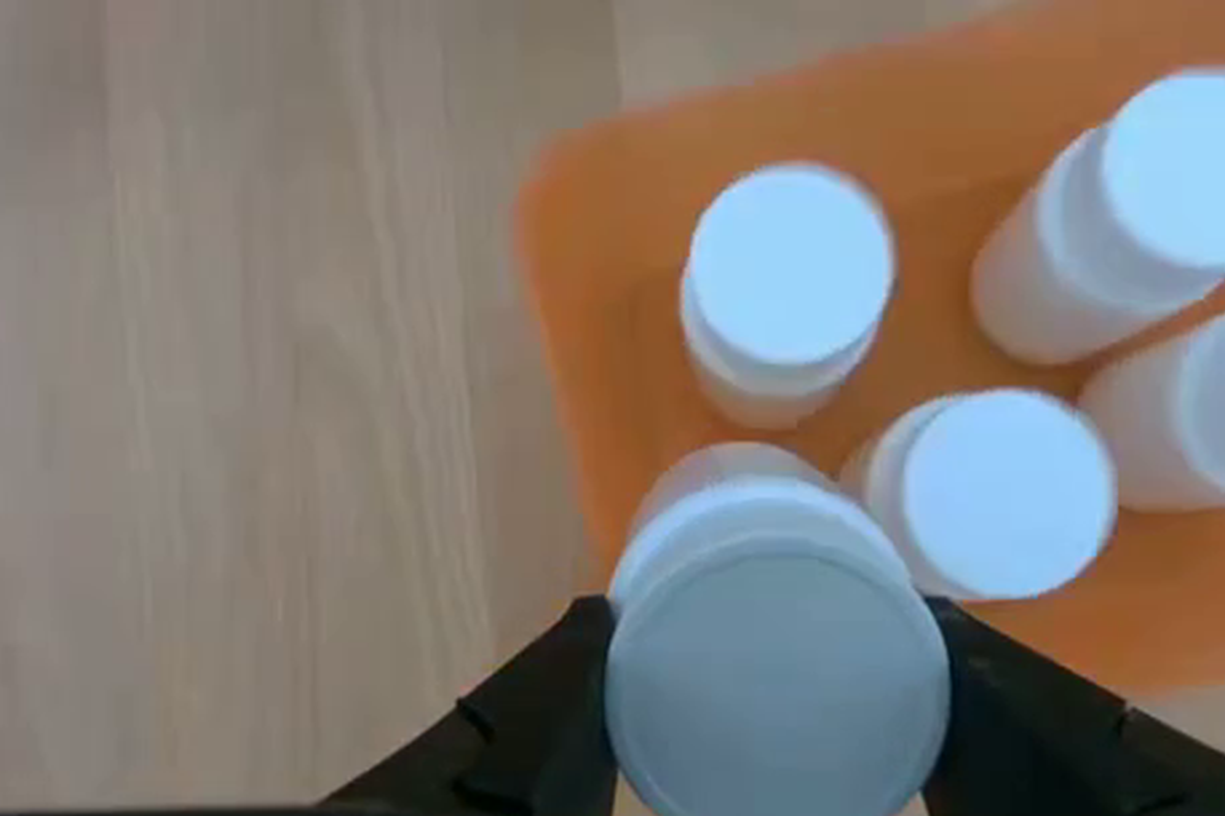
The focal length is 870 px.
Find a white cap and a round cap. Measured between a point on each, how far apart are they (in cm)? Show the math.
White cap: pixel (1004, 472), depth: about 15.2 cm
Round cap: pixel (790, 266), depth: about 15.8 cm
Difference across the image: about 5.3 cm
Depth difference = 15.8 - 15.2 = 0.6 cm
Straight-line distance = sqrt(difference across the image^2 + depth difference^2) = sqrt(5.3^2 + 0.6^2) = 5.3 cm
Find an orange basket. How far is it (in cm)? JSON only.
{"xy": [1218, 592], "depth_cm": 22.2}
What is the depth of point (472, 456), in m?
0.234
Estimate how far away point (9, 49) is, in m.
0.247
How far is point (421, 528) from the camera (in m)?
0.232
